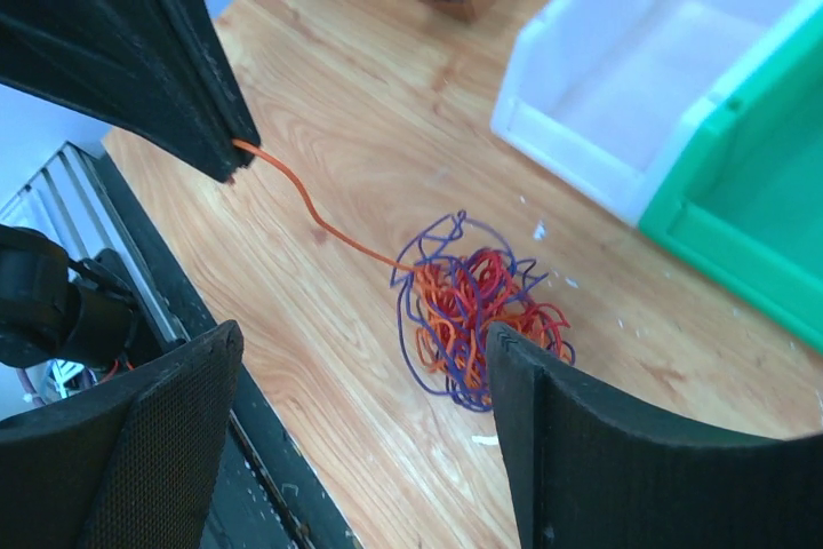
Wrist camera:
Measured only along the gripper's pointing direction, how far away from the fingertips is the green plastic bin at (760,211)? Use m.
0.130 m forward.
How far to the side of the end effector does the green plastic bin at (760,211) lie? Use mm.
For the green plastic bin at (760,211): 225 mm to the right.
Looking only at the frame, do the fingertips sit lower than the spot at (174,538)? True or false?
False.
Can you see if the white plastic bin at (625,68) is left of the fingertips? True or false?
false
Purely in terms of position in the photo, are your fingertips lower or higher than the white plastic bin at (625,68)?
The fingertips are lower in the photo.
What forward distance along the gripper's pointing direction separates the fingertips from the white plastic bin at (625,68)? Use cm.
Around 25.6 cm forward.
